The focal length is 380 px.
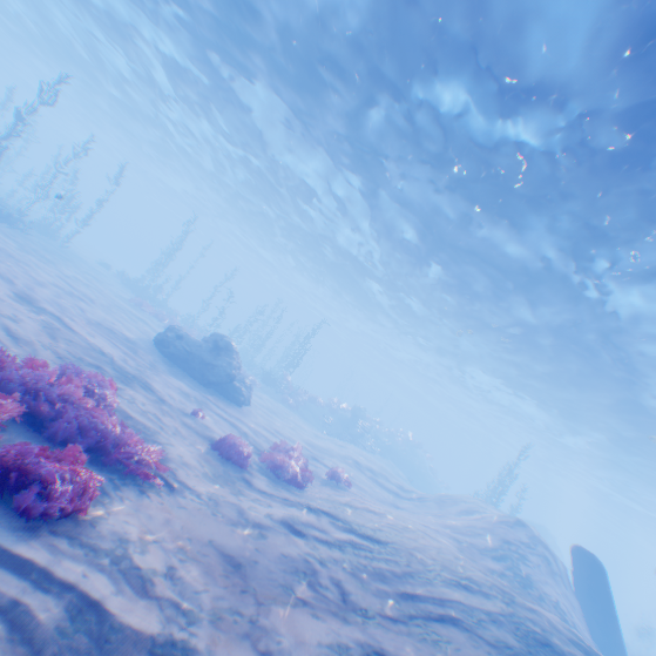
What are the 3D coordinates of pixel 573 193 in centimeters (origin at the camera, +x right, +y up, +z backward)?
(788, 430, -1243)

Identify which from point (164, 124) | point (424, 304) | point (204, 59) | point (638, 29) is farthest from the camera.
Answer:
point (164, 124)

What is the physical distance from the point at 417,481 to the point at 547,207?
30.6 metres

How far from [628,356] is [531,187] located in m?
10.7

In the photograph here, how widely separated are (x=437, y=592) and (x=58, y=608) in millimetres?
5552

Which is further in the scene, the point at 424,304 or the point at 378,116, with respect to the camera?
the point at 424,304

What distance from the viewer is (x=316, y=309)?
6183 centimetres

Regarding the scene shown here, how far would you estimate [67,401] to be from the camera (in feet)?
19.1

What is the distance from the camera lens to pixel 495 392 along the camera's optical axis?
37433 mm

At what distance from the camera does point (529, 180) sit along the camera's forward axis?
13.1m

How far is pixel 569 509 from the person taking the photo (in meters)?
77.1

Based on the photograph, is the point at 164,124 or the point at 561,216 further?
the point at 164,124

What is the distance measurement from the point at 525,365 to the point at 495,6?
22686mm

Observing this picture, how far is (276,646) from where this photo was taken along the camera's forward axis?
4055 millimetres

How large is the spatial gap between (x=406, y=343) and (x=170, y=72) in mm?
32138

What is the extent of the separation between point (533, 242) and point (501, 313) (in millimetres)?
7705

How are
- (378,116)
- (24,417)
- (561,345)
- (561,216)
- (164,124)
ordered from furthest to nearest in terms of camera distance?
(164,124)
(561,345)
(378,116)
(561,216)
(24,417)

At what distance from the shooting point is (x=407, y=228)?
68.7 ft

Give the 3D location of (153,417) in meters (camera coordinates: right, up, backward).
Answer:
(-4.18, -2.15, -8.80)

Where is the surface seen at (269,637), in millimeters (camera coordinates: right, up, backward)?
(-676, -3568, -4130)

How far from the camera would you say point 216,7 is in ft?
51.4

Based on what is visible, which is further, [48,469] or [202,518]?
[202,518]

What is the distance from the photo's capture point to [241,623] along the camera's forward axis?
13.6ft
